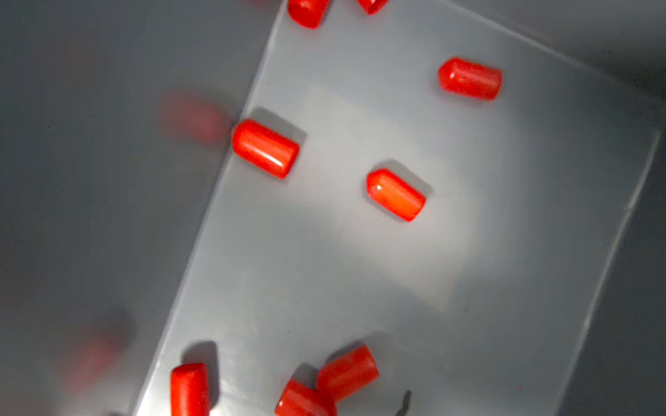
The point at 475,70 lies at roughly 11.4 cm from the camera.
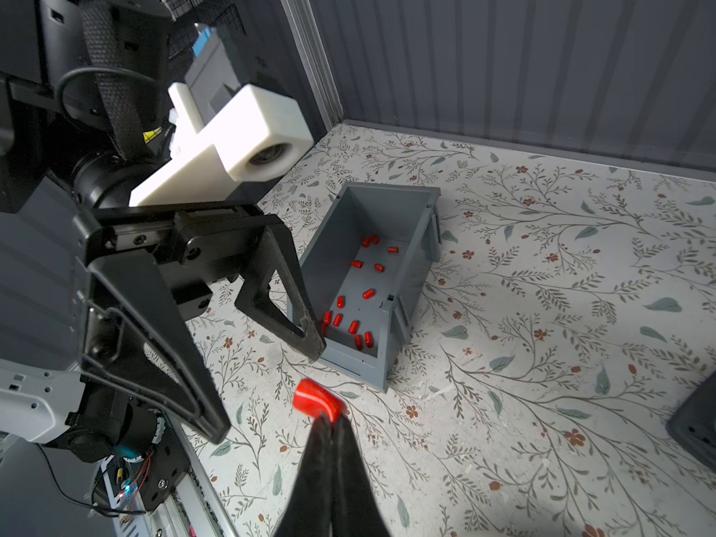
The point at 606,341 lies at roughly 36.9 cm from the camera.
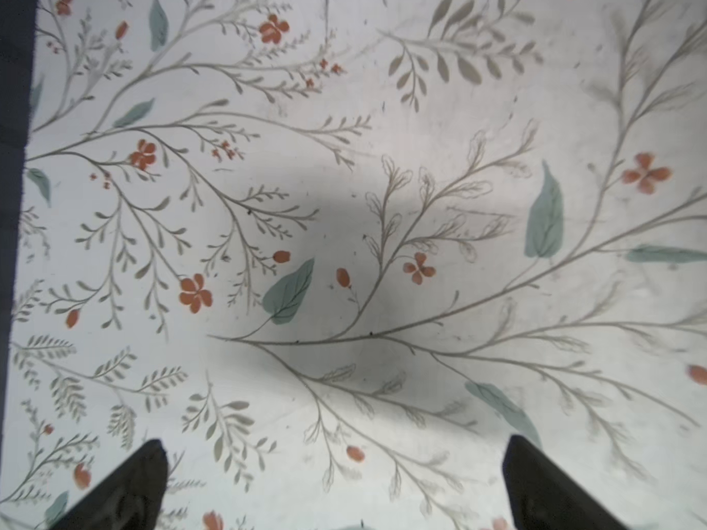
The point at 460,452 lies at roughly 14.4 cm from the camera.
